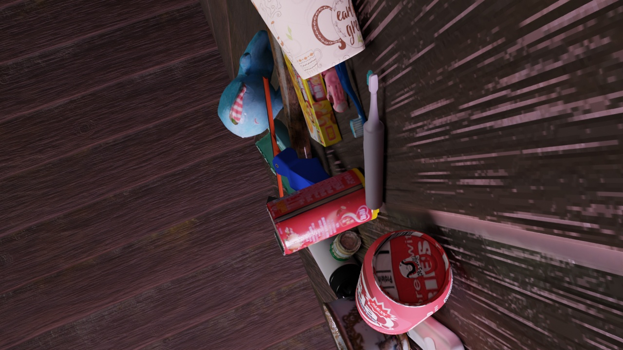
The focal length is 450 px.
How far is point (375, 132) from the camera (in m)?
0.418
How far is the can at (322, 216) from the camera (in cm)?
53.7
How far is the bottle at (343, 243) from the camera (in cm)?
74.0
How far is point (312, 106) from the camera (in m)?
0.566
